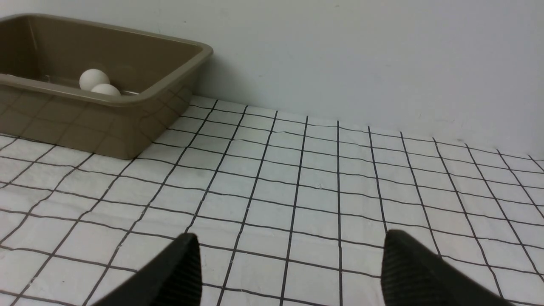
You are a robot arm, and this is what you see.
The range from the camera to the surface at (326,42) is 54 cm.
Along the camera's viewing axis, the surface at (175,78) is 43 cm out.
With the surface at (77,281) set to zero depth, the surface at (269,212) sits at 10 cm.
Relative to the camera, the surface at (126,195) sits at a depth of 39 cm.
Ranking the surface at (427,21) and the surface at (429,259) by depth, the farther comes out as the surface at (427,21).
